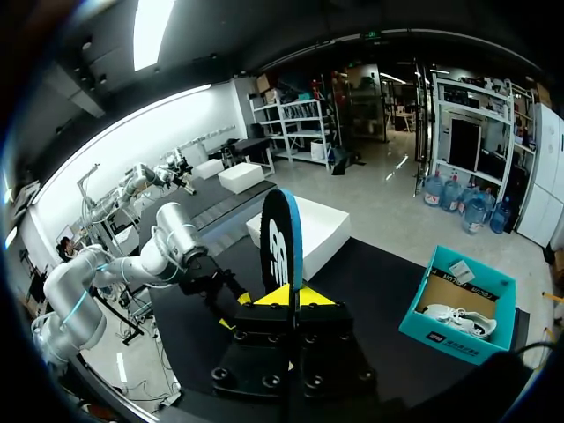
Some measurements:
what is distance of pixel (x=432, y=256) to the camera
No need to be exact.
About 0.5 metres.
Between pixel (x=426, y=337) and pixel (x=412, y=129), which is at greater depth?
Pixel (x=412, y=129).
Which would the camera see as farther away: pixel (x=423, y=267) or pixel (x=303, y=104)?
Pixel (x=303, y=104).
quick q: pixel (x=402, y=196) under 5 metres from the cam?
Yes.
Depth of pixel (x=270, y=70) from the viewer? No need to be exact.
About 3.6 metres.
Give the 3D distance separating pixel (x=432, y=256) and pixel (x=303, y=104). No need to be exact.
About 3.5 metres.
